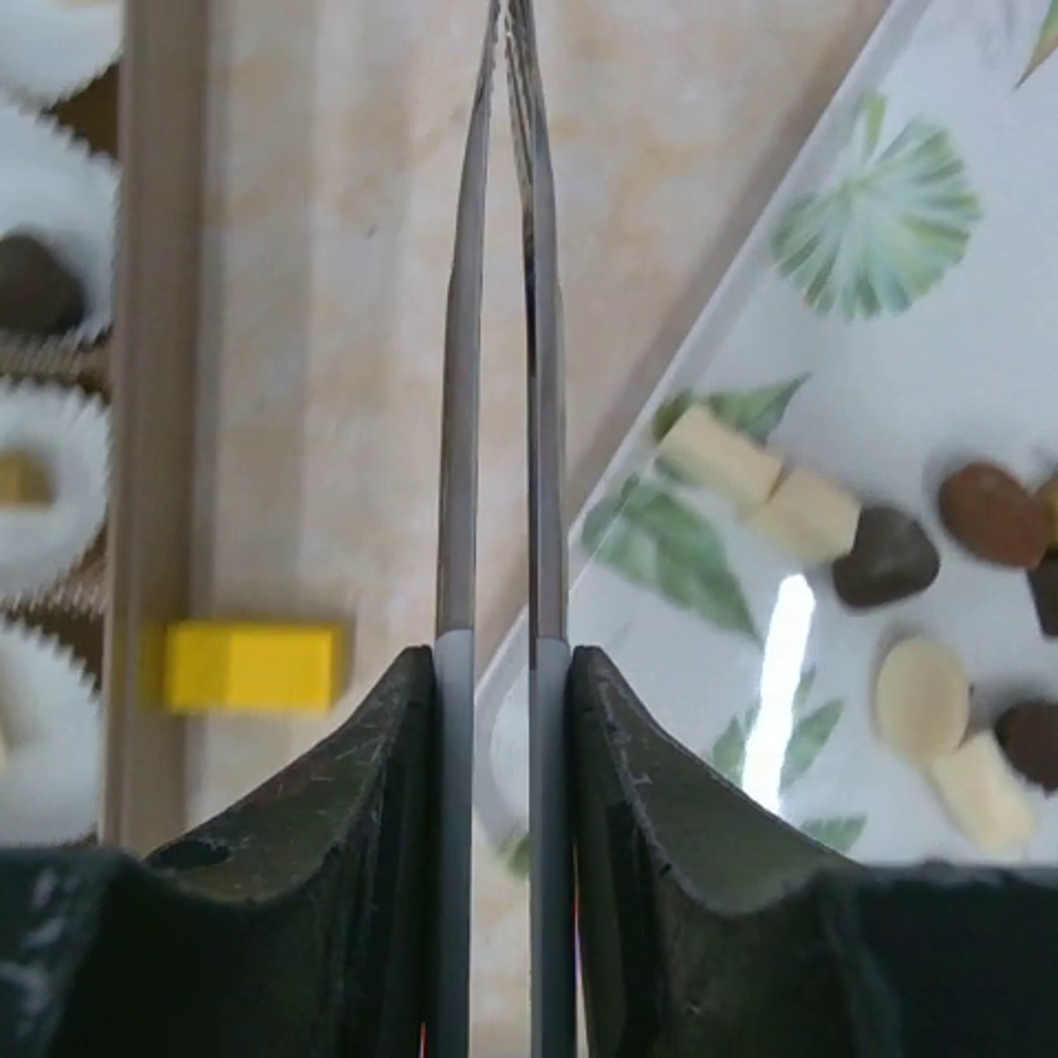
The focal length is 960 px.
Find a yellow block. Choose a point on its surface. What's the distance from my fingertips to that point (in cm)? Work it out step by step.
Where the fingertips would meet: at (508, 667), depth ≈ 14.9 cm
Yellow block: at (250, 666), depth ≈ 28.6 cm
Ahead = object depth - fingertip depth = 28.6 - 14.9 = 13.7 cm
Right of the fingertips ≈ -8.1 cm
Down from the fingertips ≈ 1.9 cm
Total distance = √(ahead² + right² + down²) = √(13.7² + (-8.1)² + 1.9²) = 16.0 cm
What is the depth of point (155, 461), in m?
0.28
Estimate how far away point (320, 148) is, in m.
0.31
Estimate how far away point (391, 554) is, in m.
0.31
